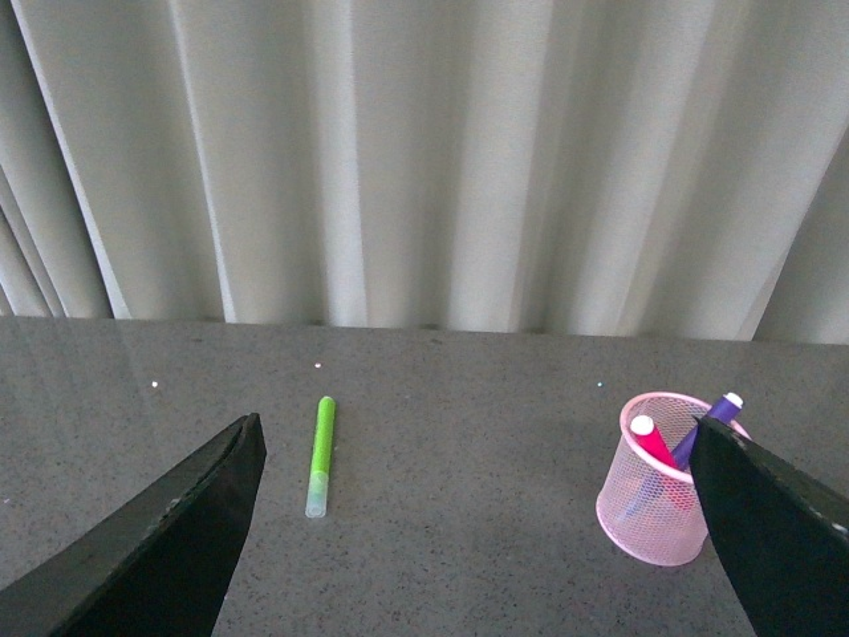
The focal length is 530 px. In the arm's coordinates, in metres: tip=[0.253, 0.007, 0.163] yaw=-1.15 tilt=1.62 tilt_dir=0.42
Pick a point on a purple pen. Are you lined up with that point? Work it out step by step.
Purple pen: at (726, 408)
Spot straight below the gripper: below the picture
Offset right in the picture: about 0.187 m
Offset up in the picture: about 0.192 m
Picture right, in the arm's axes = (cos(yaw), sin(yaw)) = (cos(-1.15), sin(-1.15)) = (0.408, -0.913)
Picture up, in the arm's axes = (-sin(yaw), cos(yaw)) = (0.913, 0.408)
Move = offset right * picture right + offset up * picture up = 0.187 * (0.408, -0.913) + 0.192 * (0.913, 0.408) = (0.252, -0.092) m
Goal = tip + move = (0.253, 0.007) + (0.252, -0.092) = (0.505, -0.085) m
Length of the move = sqrt(0.252^2 + (-0.092)^2) = 0.268 m
Lined up (within 0.02 m)? 0.268 >= 0.02, so no
